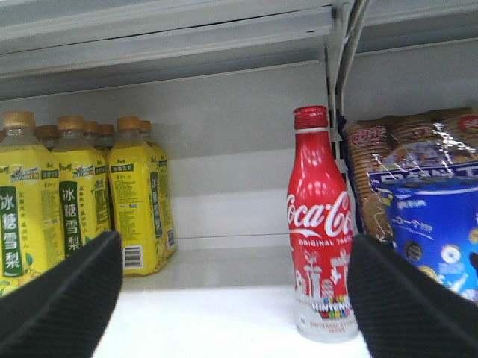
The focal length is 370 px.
Operator: Where should a robot be, left or right of the coke, to pull it away from the side edge of the picture it's nearest? Return JSON.
Robot: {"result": "left"}
Operator: Is there more horizontal room between the coke and the right edge of the photo than between it and the left edge? Return JSON.
Robot: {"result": "no"}
